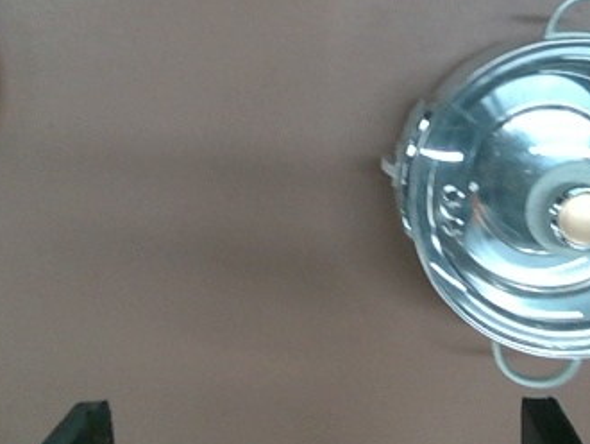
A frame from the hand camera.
1. Is the lidded pot at pixel <574, 201> beyond where the jaws end up after a 500mm advance along their pointing direction? Return a boolean.
False
2. How far is the lidded pot at pixel <574, 201> laterally from where the fingertips are? Reply in plain English.
Roughly 153mm right for the lidded pot at pixel <574, 201>.
